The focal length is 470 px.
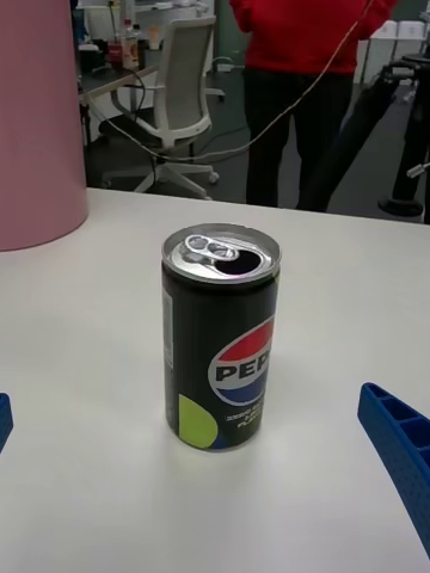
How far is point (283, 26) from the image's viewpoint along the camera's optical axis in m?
1.562

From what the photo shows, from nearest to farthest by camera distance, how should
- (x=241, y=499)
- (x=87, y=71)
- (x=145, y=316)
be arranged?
(x=241, y=499), (x=145, y=316), (x=87, y=71)

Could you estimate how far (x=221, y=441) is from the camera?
23.5 cm

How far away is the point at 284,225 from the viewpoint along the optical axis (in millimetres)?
470

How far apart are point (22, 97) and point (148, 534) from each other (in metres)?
0.316

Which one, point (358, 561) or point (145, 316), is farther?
point (145, 316)

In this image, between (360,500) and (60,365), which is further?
(60,365)

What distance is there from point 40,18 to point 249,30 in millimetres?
1511

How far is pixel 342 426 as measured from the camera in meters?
0.257

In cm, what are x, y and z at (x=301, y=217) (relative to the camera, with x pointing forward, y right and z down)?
(48.5, 8.8, -7.1)

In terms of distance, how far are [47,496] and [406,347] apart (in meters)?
0.234

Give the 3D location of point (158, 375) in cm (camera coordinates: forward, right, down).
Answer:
(28.3, -3.4, 5.4)

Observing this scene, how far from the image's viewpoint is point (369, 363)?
0.301 meters

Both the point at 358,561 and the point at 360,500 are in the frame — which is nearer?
the point at 358,561

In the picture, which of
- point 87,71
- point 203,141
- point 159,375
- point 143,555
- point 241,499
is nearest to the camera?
point 143,555

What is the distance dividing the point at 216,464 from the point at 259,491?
0.024 meters

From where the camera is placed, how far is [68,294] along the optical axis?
35.3 centimetres

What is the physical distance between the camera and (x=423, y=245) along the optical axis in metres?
0.440

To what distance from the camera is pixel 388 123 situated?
14.064ft

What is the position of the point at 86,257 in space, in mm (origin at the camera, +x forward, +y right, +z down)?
(401, -112, -26)

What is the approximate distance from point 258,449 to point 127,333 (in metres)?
0.121

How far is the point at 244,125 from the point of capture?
160.42 inches

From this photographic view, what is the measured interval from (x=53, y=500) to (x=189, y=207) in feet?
1.128
